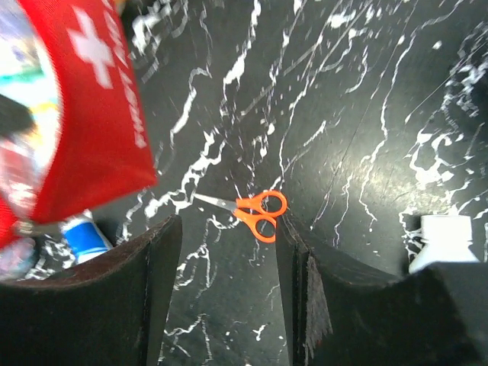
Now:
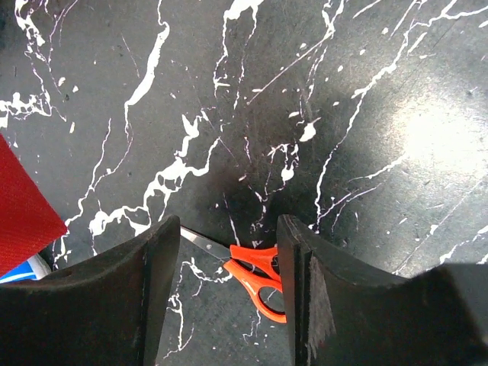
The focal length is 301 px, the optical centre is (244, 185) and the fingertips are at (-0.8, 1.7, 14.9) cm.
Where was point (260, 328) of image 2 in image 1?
[259, 253]
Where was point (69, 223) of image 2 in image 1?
[132, 214]
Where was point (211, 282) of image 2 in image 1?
[226, 229]
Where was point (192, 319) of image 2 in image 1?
[215, 259]
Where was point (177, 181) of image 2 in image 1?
[202, 170]
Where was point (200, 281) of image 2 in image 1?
[220, 230]
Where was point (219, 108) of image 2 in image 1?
[224, 125]
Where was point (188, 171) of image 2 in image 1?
[209, 162]
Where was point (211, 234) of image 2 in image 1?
[224, 196]
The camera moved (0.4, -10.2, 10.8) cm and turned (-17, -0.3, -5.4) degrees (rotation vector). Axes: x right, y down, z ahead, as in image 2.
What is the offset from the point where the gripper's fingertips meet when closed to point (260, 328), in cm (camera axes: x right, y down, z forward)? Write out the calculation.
In image 1: (259, 253)
Lens distortion: small
Without the rotation = (259, 253) rotated by (17, 0.3, 5.4) degrees = (258, 164)
Parallax in y = 164 − 328 = -164 px
Pixels from centre = 164 − 185 = -21 px
Depth = (focal length × move down − pixels from centre × move ahead) / parallax = (301 × (-10.2) − (-21) × 10.8) / (-164) = (-3070.2 − (-226.8)) / (-164) = -2843.4 / (-164) = 17.3 cm
Right of the camera = (x − centre x) × depth / focal length = (260 − 244) × 17.3 / 301 = 0.9 cm
Down from the camera = (y − centre y) × depth / focal length = (328 − 185) × 17.3 / 301 = 8.2 cm
Offset = (right, down, depth) − fingertips = (0.9, 8.2, 17.3) − (-0.8, 1.7, 14.9) = (1.7, 6.5, 2.4) cm
Between the fingers? no
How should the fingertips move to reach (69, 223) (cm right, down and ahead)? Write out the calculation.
In image 1: (132, 214)
Lens distortion: small
Without the rotation = (132, 214) rotated by (17, 0.3, 5.4) degrees = (133, 113)
Parallax in y = 113 − 223 = -110 px
Pixels from centre = 113 − 185 = -72 px
Depth = (focal length × move down − pixels from centre × move ahead) / parallax = (301 × (-10.2) − (-72) × 10.8) / (-110) = (-3070.2 − (-777.6)) / (-110) = -2292.6 / (-110) = 20.8 cm
Right of the camera = (x − centre x) × depth / focal length = (69 − 244) × 20.8 / 301 = -12.1 cm
Down from the camera = (y − centre y) × depth / focal length = (223 − 185) × 20.8 / 301 = 2.6 cm
Offset = (right, down, depth) − fingertips = (-12.1, 2.6, 20.8) − (-0.8, 1.7, 14.9) = (-11.3, 0.9, 5.9) cm
Between the fingers? no
